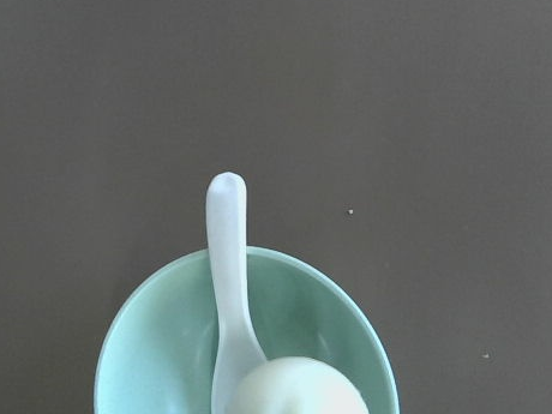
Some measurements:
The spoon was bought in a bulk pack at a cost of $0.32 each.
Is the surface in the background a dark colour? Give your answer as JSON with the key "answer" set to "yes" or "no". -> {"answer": "yes"}
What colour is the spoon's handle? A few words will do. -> White or very pale
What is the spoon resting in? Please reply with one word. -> Bowl
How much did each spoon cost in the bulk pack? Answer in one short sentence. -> Each spoon cost $0.32.
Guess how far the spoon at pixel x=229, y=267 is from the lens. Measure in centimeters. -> Roughly 23.5 centimetres.
